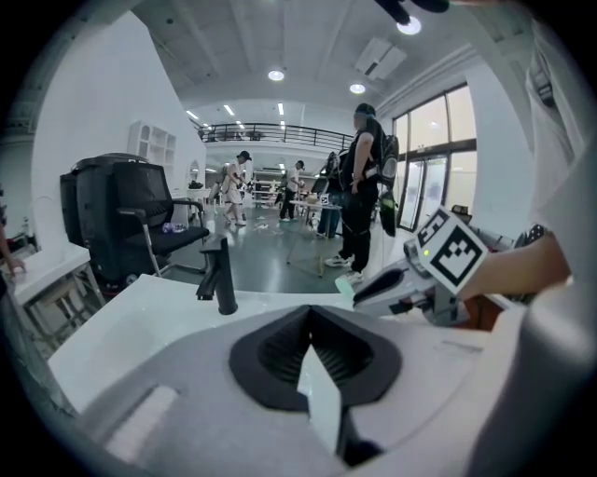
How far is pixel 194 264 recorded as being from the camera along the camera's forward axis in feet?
3.94

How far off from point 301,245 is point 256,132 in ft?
17.18

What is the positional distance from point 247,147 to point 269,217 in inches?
117.83

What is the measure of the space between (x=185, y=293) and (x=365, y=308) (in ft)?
1.41

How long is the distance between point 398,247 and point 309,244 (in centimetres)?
183.6

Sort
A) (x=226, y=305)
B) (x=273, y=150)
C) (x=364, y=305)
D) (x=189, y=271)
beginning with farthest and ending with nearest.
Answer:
(x=273, y=150)
(x=189, y=271)
(x=226, y=305)
(x=364, y=305)

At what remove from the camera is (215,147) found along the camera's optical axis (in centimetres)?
421.5

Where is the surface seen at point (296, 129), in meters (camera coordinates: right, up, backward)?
(-0.301, 4.193, -4.703)

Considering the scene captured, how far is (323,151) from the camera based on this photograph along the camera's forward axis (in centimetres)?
461.8

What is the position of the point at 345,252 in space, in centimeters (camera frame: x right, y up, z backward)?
(44.9, -16.8, -147.7)

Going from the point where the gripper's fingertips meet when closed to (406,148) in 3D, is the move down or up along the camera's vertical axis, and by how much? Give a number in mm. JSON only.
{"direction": "up", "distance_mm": 3141}

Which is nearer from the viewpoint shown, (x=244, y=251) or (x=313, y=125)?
(x=244, y=251)

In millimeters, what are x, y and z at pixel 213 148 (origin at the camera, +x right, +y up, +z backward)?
(-3377, 3319, -4205)

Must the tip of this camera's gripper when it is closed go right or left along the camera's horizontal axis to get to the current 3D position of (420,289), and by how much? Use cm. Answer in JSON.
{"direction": "right", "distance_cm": 13.2}

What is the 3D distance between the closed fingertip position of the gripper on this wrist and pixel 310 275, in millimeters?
1252

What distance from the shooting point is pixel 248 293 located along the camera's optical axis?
337 mm

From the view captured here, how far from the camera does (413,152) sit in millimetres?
3468

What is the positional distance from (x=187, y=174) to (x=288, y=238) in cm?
284.2

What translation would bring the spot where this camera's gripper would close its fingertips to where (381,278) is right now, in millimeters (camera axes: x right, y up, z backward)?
(119, -14, -101)

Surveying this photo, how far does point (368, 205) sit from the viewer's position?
3.708ft

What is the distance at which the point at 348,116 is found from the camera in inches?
178.06

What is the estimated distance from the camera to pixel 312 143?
4940 millimetres

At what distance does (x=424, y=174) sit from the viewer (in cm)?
322.0

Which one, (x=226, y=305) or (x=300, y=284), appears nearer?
(x=226, y=305)

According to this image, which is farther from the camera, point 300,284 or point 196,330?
point 300,284

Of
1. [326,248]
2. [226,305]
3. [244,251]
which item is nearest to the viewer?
[226,305]

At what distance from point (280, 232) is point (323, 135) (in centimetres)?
468.5
